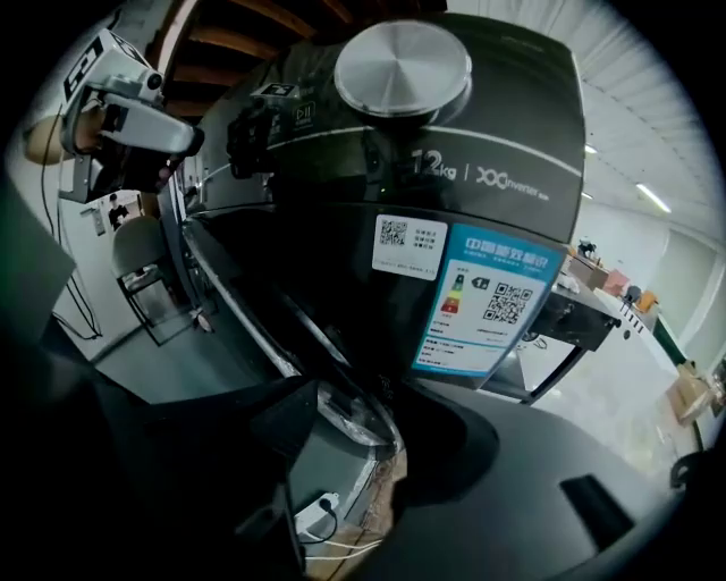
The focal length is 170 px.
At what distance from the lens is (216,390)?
0.576 metres

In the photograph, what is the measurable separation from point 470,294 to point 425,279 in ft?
0.090

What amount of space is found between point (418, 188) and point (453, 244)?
0.115 feet

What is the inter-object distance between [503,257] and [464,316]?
0.041 metres

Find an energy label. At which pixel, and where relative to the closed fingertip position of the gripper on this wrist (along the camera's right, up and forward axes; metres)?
[488,301], offset (0.081, 0.049, -0.021)

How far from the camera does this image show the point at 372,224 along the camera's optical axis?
0.095 meters

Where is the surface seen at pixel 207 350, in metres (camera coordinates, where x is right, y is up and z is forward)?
(-0.883, -0.319, 0.759)

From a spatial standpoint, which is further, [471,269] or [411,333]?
[411,333]

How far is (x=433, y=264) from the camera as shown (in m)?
0.088

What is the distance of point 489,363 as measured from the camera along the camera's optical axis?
4.22 inches

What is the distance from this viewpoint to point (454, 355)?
11.2cm

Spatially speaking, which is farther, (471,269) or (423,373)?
(423,373)

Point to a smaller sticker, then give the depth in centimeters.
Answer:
[408,246], 8.8 centimeters

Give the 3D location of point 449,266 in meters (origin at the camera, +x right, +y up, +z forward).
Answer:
(0.048, 0.015, 0.086)

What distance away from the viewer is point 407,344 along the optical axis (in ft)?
0.387

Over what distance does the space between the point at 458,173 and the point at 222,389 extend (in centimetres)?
98.6

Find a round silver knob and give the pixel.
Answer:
(403, 69)

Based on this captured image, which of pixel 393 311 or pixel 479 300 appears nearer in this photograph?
pixel 479 300

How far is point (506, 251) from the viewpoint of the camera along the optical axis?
2.78 inches

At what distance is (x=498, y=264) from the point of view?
75mm
